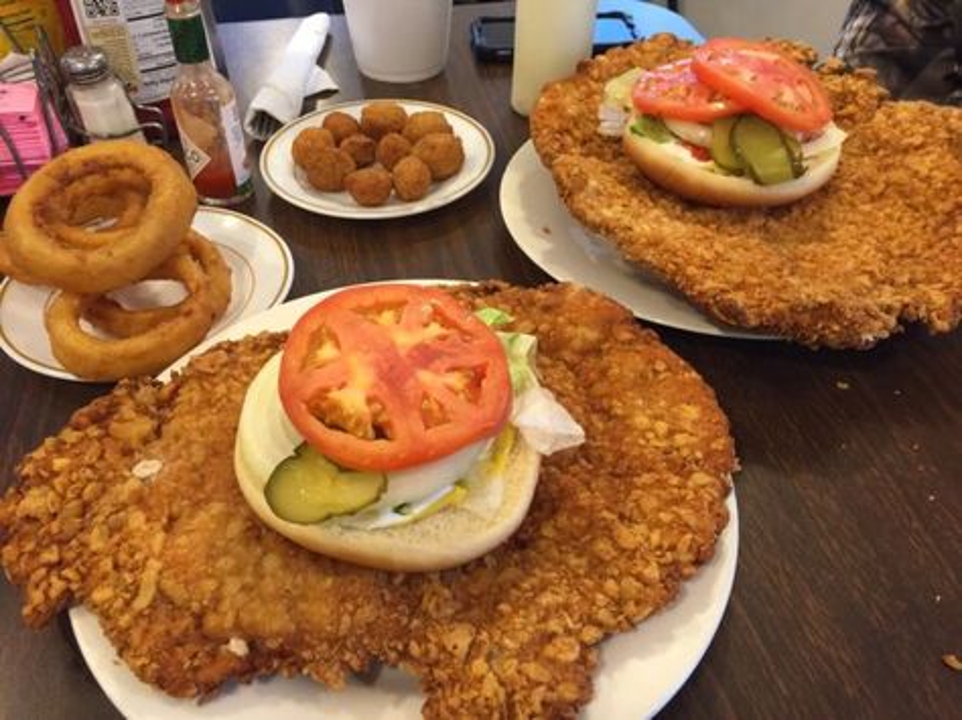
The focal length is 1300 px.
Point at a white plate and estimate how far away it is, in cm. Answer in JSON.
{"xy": [589, 252], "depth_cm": 67.6}
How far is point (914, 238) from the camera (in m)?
0.640
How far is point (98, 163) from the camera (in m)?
0.630
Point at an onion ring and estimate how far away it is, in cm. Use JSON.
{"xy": [134, 345], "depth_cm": 59.7}
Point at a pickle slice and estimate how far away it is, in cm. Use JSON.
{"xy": [319, 487], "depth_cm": 46.2}
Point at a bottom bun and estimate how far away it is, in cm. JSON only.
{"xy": [421, 534], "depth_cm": 47.4}
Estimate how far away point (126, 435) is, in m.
0.525
